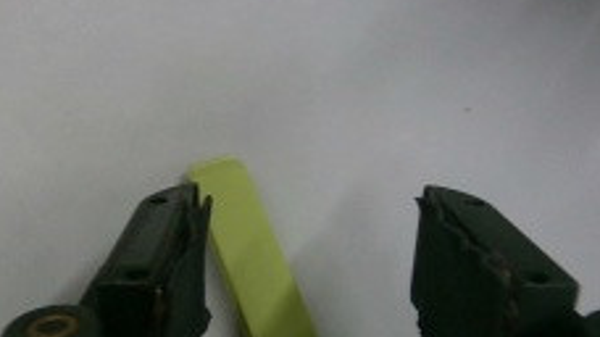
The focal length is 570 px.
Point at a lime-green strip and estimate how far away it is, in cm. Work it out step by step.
Location: (280, 330)
Edge pixels: (241, 309), (296, 290)
Size in pixels = sqrt((296 - 241)^2 + (309 - 290)^2) = 58 px
Physical size ≈ 1.2 cm
Depth = focal length * physical size / size in pixels = 570 * 1.2 / 58 = 11.8 cm
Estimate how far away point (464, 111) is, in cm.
16.0
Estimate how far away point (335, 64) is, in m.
0.161
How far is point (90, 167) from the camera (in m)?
0.140
